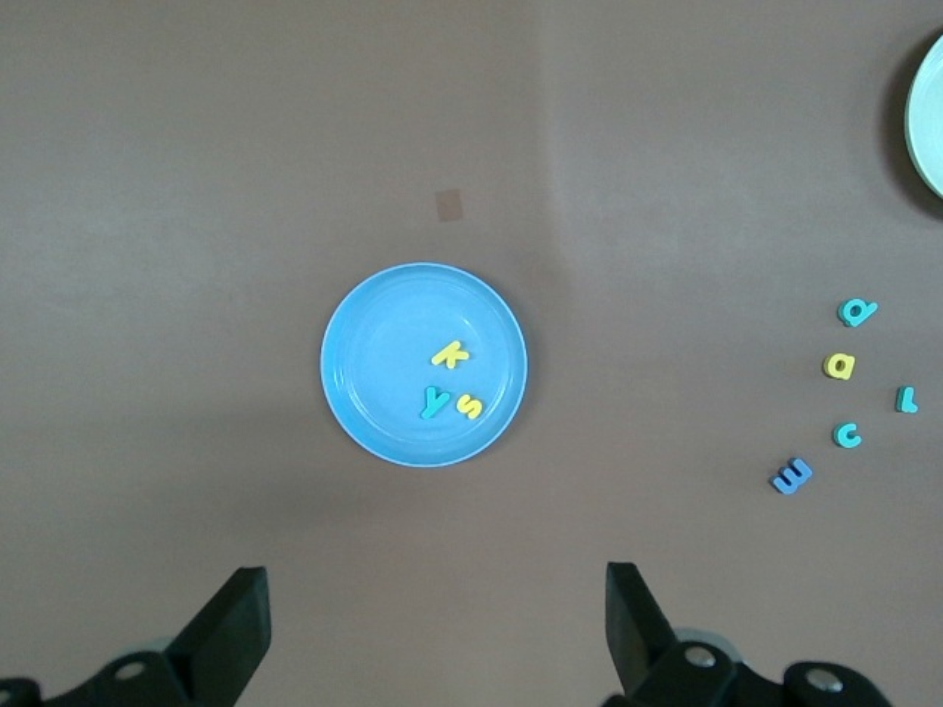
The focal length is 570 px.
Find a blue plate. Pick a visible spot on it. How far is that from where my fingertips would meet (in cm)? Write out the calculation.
Where the fingertips would meet: pixel (440, 575), depth ≈ 16.4 cm
Blue plate: pixel (401, 404), depth ≈ 57.0 cm
Forward = object depth − fingertip depth = 57.0 − 16.4 = 40.6 cm
Right of the fingertips ≈ -6.4 cm
Down from the fingertips ≈ -1.8 cm
Total distance = √(forward² + right² + down²) = √(40.6² + (-6.4)² + (-1.8)²) = 41.1 cm
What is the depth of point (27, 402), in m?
0.577
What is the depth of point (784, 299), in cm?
56.4
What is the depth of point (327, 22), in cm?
53.7
